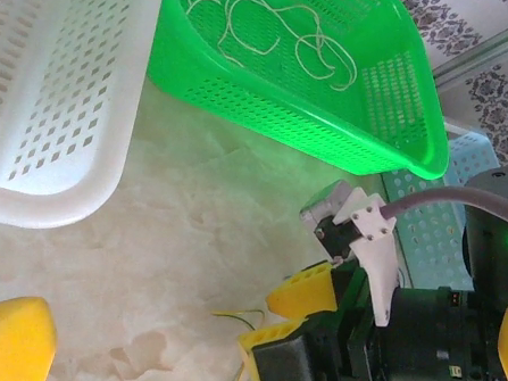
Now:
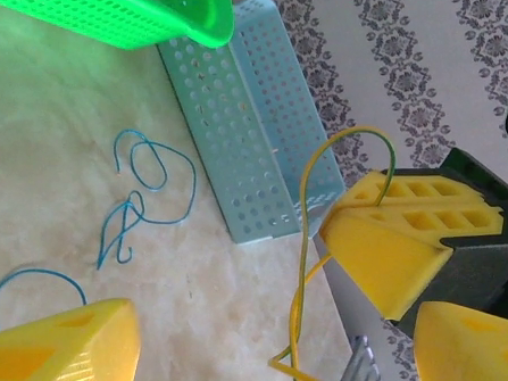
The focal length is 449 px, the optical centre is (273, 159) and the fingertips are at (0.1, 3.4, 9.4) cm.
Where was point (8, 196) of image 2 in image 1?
[272, 273]
